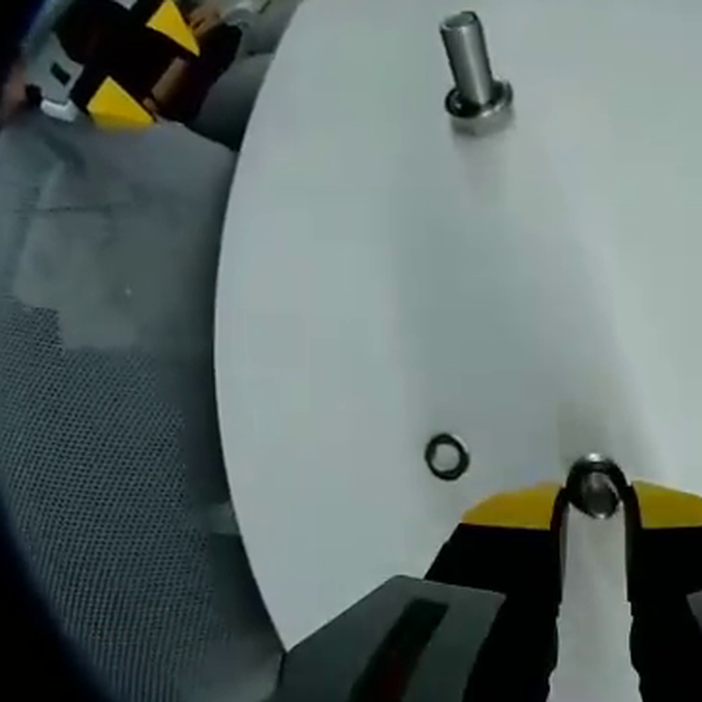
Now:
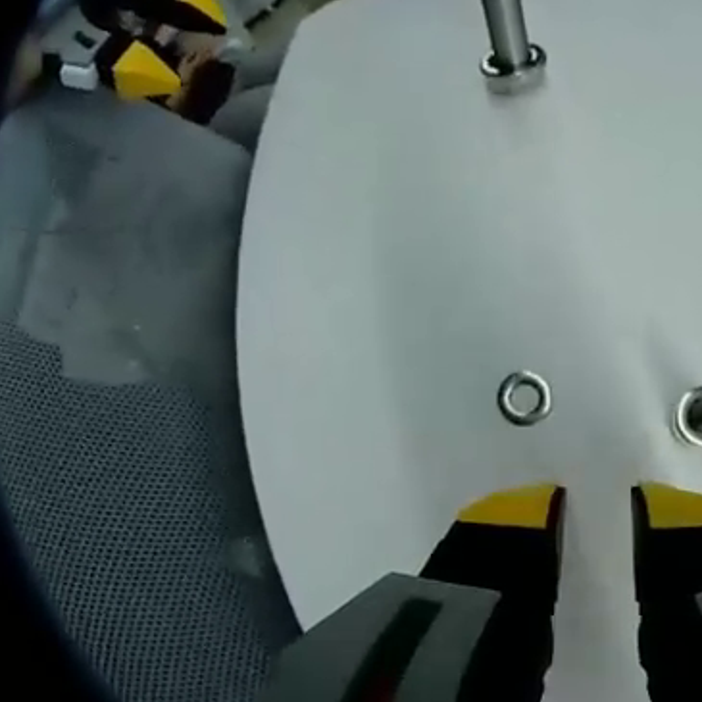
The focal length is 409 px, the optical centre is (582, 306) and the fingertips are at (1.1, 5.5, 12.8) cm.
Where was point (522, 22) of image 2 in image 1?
[486, 61]
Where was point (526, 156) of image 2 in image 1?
[488, 198]
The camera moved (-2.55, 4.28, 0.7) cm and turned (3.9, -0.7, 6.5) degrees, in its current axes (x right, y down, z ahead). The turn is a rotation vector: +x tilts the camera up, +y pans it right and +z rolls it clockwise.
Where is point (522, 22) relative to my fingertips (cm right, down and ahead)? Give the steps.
Match in image 1: (486, 61)
Lens distortion: too large to triangulate
Depth ≈ 17.0 cm
Right of the camera ≈ -3.1 cm
Down from the camera ≈ -14.5 cm
Offset = (right, down, depth) - fingertips = (-3.1, -14.5, 17.0) - (1.1, 5.5, 12.8) = (-4.2, -20.0, 4.2) cm
Would closing now pinch that exact spot? no
